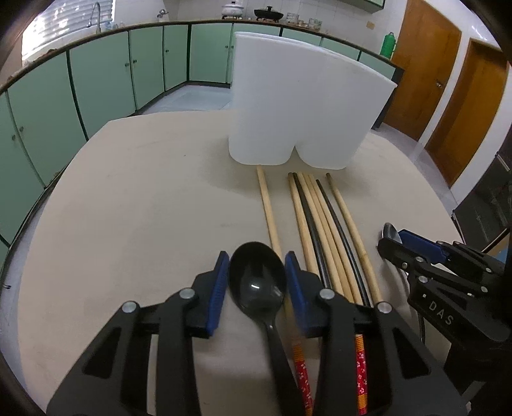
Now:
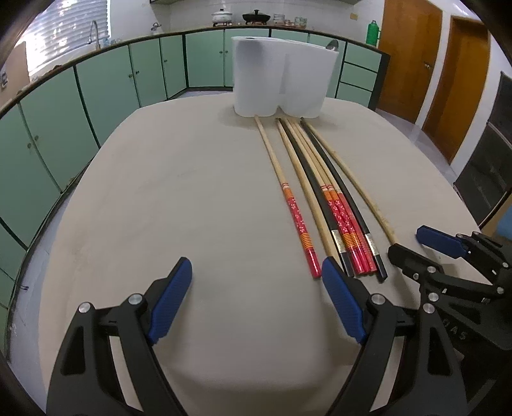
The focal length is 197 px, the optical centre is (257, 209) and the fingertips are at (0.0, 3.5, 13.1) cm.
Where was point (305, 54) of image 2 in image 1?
[348, 75]
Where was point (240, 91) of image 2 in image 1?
[240, 120]
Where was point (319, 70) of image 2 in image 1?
[366, 103]
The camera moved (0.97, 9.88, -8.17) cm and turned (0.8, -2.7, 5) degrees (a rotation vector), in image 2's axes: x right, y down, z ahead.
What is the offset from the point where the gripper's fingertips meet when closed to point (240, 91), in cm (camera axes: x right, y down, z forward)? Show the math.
In image 1: (240, 120)
Lens distortion: too large to triangulate
Depth by eye: about 24.0 cm
Right of the camera: about -2.4 cm
Down from the camera: about -16.6 cm
From the fingertips = (right, down, depth) - fingertips = (-2.4, -16.6, 24.0) - (0.0, 3.5, 13.1) = (-2.4, -20.1, 10.9) cm
Between the fingers? no
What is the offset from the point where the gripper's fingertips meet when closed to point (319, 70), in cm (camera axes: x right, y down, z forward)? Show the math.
In image 1: (366, 103)
Lens distortion: significant, but it mostly cancels in the depth
Corrected for the turn = (366, 103) rotated by (-0.8, 2.7, -5) degrees = (368, 94)
Shift in x = 368 - 319 = 49 px
Pixels from centre = 368 - 257 = 111 px
Depth = (focal length * move right - pixels from centre * move ahead) / shift = (197 * 0.97 - 111 * (-8.17)) / 49 = (191.09 - (-906.87)) / 49 = 1097.96 / 49 = 22.4 cm
Right of the camera: about 9.1 cm
Down from the camera: about -20.3 cm
From the fingertips = (right, down, depth) - fingertips = (9.1, -20.3, 22.4) - (0.0, 3.5, 13.1) = (9.1, -23.8, 9.3) cm
Between the fingers? no
